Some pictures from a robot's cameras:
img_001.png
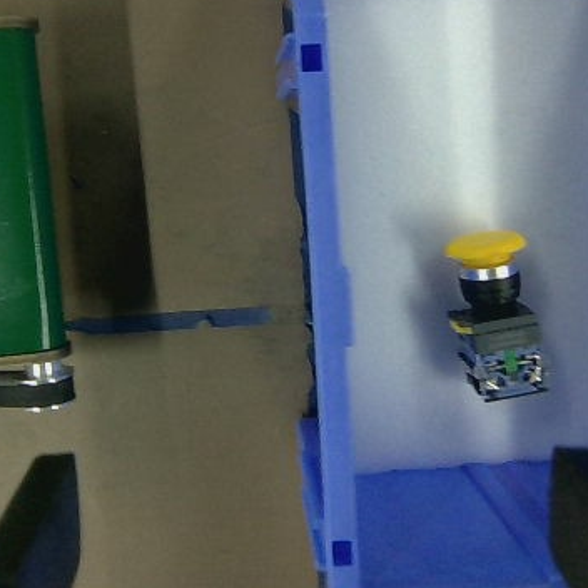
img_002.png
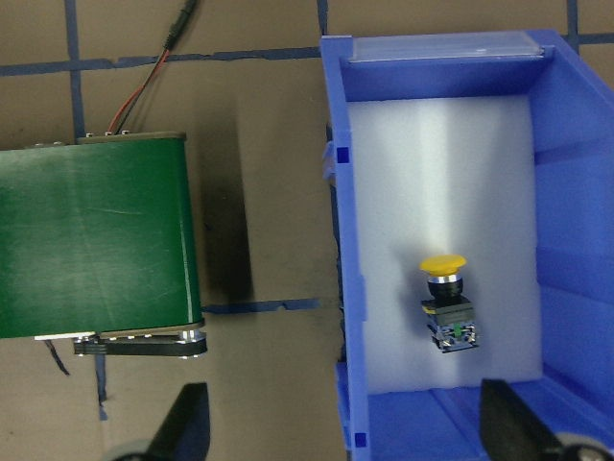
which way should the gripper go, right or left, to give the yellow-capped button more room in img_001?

Left

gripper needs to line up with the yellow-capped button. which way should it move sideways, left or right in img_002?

Right

